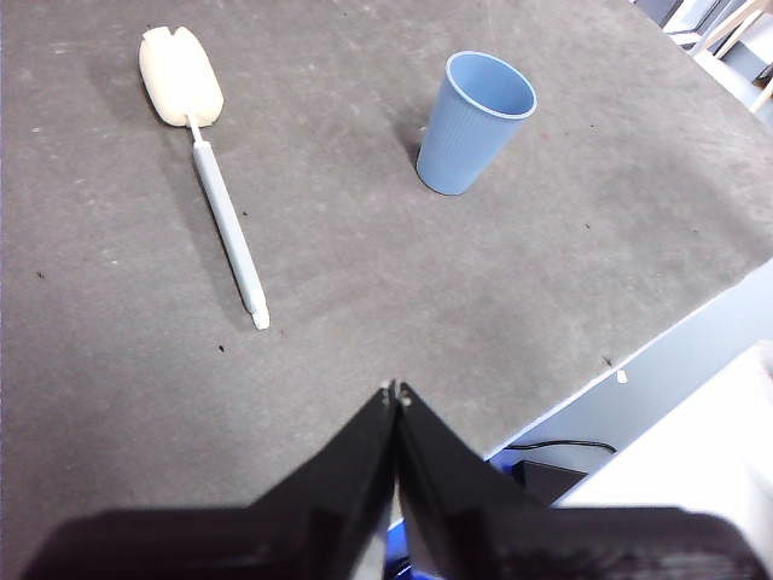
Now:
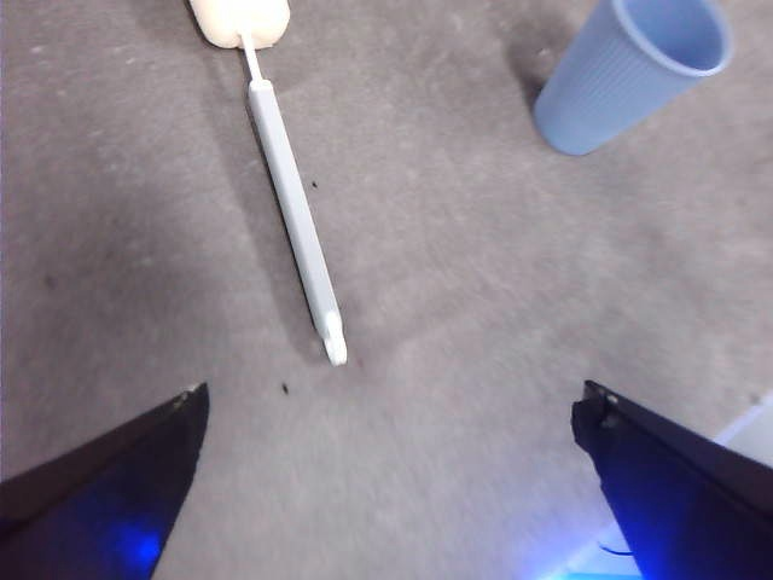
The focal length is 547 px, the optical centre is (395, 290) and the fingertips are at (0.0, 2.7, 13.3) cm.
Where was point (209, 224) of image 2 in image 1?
[163, 239]
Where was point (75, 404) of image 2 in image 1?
[58, 355]
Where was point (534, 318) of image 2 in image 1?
[421, 302]
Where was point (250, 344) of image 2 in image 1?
[194, 318]
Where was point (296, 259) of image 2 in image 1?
[230, 259]
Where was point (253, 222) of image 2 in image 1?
[196, 238]
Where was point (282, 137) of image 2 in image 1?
[218, 177]
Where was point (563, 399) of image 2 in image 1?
[447, 358]
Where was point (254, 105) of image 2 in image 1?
[197, 159]
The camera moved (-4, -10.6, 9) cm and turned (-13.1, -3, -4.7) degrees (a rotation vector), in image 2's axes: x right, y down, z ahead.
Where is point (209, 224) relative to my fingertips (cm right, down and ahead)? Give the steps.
Same point in image 1: (163, 239)
Lens distortion: small
Without the rotation = (163, 239) rotated by (13.1, 3, 4.7) degrees = (195, 92)
Parallax in y = 92 − 224 = -132 px
Pixels from centre = 92 − 290 = -198 px
Depth = (focal length × move down − pixels from centre × move ahead) / parallax = (547 × (-10.6) − (-198) × 9) / (-132) = (-5798.2 − (-1782)) / (-132) = -4016.2 / (-132) = 30.4 cm
Right of the camera = (x − centre x) × depth / focal length = (209 − 395) × 30.4 / 547 = -10.3 cm
Down from the camera = (y − centre y) × depth / focal length = (224 − 290) × 30.4 / 547 = -3.7 cm
Offset = (right, down, depth) − fingertips = (-10.3, -3.7, 30.4) − (0.0, 2.7, 13.3) = (-10.3, -6.4, 17.1) cm
Would the fingertips close on that exact spot? no
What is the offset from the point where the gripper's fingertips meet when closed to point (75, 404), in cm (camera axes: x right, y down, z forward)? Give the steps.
Same point in image 1: (58, 355)
Lens distortion: small
Without the rotation = (58, 355) rotated by (13.1, 3, 4.7) degrees = (96, 203)
Parallax in y = 203 − 404 = -201 px
Pixels from centre = 203 − 290 = -87 px
Depth = (focal length × move down − pixels from centre × move ahead) / parallax = (547 × (-10.6) − (-87) × 9) / (-201) = (-5798.2 − (-783)) / (-201) = -5015.2 / (-201) = 25.0 cm
Right of the camera ≈ -14.5 cm
Down from the camera ≈ 5.1 cm
Offset = (right, down, depth) − fingertips = (-14.5, 5.1, 25.0) − (0.0, 2.7, 13.3) = (-14.5, 2.4, 11.7) cm
Would the fingertips close on that exact spot? no
